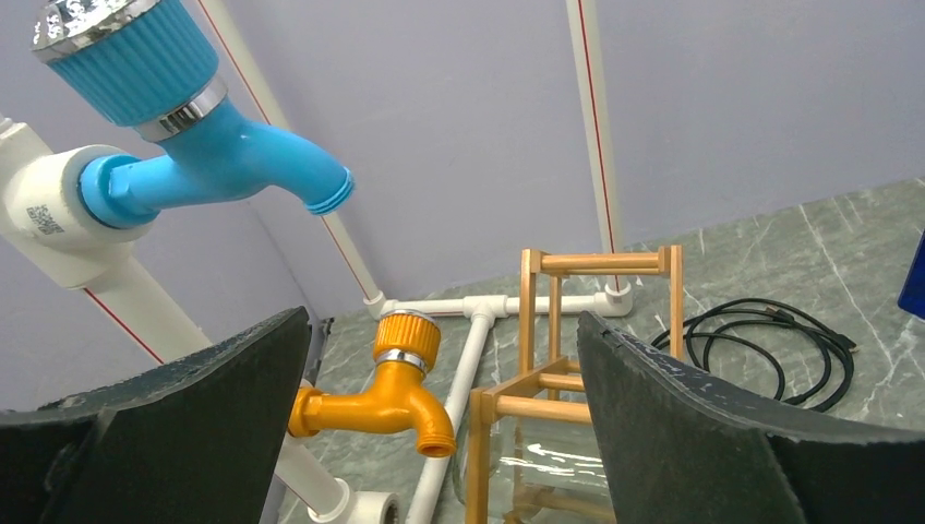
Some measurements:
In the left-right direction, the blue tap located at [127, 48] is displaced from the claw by 7.9 cm left.
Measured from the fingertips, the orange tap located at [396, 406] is 11.8 cm away.
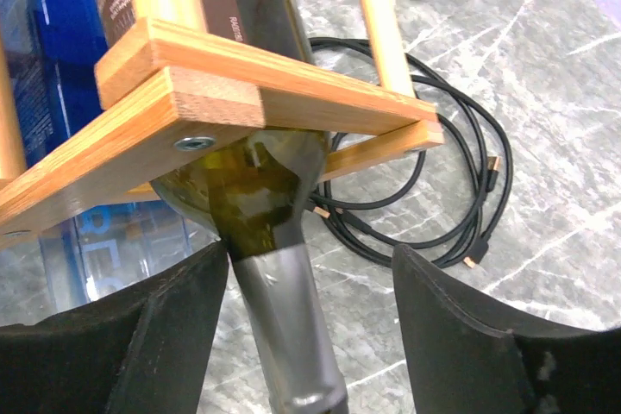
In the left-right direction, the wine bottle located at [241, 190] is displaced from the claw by 2.2 cm left.
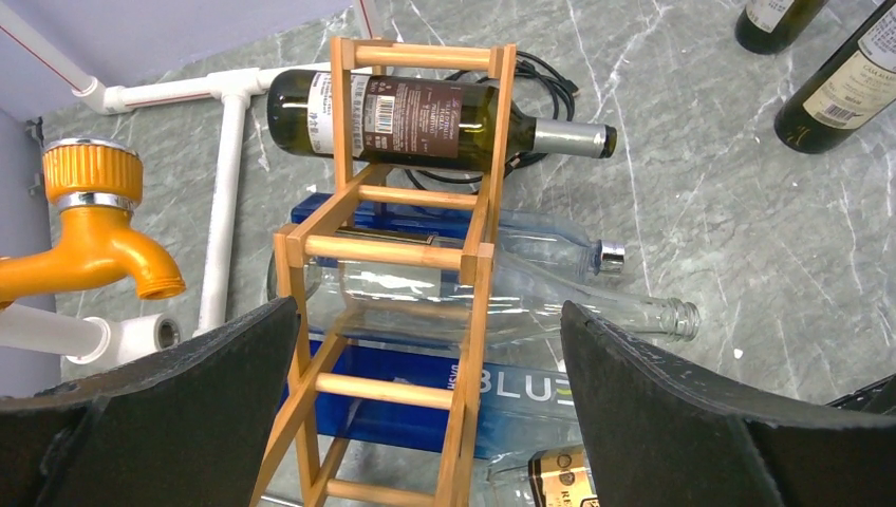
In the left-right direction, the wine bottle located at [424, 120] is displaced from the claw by 1.4 cm left.
